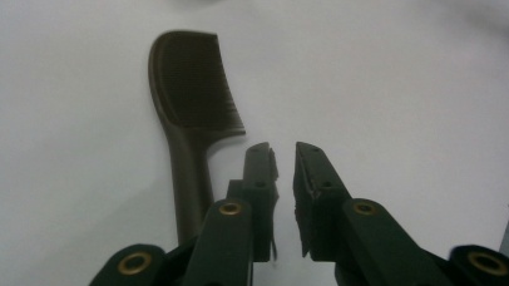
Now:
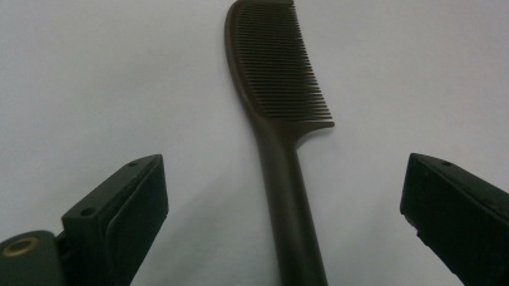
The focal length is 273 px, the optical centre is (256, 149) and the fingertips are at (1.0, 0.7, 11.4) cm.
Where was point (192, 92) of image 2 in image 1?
[112, 107]
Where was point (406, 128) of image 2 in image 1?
[315, 136]
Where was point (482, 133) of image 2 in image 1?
[381, 140]
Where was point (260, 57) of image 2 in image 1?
[180, 78]
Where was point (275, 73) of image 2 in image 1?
[193, 91]
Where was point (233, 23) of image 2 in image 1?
[158, 50]
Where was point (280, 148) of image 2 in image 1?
[189, 150]
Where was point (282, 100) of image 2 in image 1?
[197, 113]
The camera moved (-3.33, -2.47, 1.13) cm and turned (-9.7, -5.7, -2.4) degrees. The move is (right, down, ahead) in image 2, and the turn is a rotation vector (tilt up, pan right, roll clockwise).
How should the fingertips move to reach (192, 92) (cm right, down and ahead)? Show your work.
In image 1: (112, 107)
Lens distortion: small
Corrected for the turn = (112, 107) rotated by (9.7, 5.7, 2.4) degrees = (143, 56)
Parallax in x = 143 − 192 = -49 px
Pixels from centre = 143 − 256 = -113 px
Depth = (focal length × move right − pixels from centre × move ahead) ÷ parallax = (273 × (-3.33) − (-113) × 1.13) ÷ (-49) = (-909.09 − (-127.69)) ÷ (-49) = -781.4 ÷ (-49) = 15.9 cm
Right of the camera = (x − centre x) × depth ÷ focal length = (192 − 256) × 15.9 ÷ 273 = -3.7 cm
Down from the camera = (y − centre y) × depth ÷ focal length = (92 − 149) × 15.9 ÷ 273 = -3.3 cm
Offset = (right, down, depth) − fingertips = (-3.7, -3.3, 15.9) − (1.0, 0.7, 11.4) = (-4.7, -4.0, 4.5) cm
Between the fingers? no
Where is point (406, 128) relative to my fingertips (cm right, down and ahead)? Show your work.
In image 1: (315, 136)
Lens distortion: small
Corrected for the turn = (315, 136) rotated by (9.7, 5.7, 2.4) degrees = (347, 91)
Parallax in x = 347 − 406 = -59 px
Pixels from centre = 347 − 256 = 91 px
Depth = (focal length × move right − pixels from centre × move ahead) ÷ parallax = (273 × (-3.33) − 91 × 1.13) ÷ (-59) = (-909.09 − 102.83) ÷ (-59) = -1011.92 ÷ (-59) = 17.2 cm
Right of the camera = (x − centre x) × depth ÷ focal length = (406 − 256) × 17.2 ÷ 273 = 9.5 cm
Down from the camera = (y − centre y) × depth ÷ focal length = (128 − 149) × 17.2 ÷ 273 = -1.3 cm
Offset = (right, down, depth) − fingertips = (9.5, -1.3, 17.2) − (1.0, 0.7, 11.4) = (8.5, -2.0, 5.8) cm
Between the fingers? no
